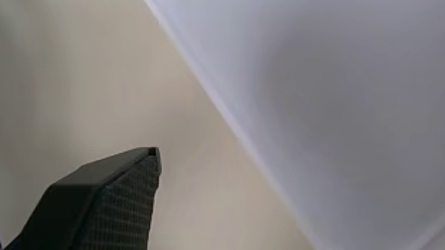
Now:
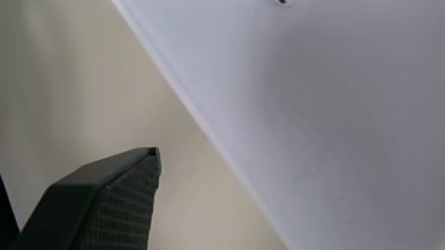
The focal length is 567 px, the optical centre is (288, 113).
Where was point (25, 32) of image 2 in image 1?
[20, 8]
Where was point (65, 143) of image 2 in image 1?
[59, 120]
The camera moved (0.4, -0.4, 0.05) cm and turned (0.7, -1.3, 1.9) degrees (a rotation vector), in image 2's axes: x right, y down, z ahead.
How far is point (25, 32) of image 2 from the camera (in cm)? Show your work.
In image 1: (20, 8)
Lens distortion: small
Without the rotation = (20, 8) rotated by (-0.7, 1.3, -1.9) degrees = (33, 25)
Shift in x = 33 - 25 = 8 px, too small to triangulate
Estimated depth ≈ 28.8 cm
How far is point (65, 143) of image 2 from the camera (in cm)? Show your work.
In image 1: (59, 120)
Lens distortion: small
Without the rotation = (59, 120) rotated by (-0.7, 1.3, -1.9) degrees = (74, 134)
Shift in x = 74 - 65 = 9 px, too small to triangulate
Estimated depth ≈ 24.6 cm
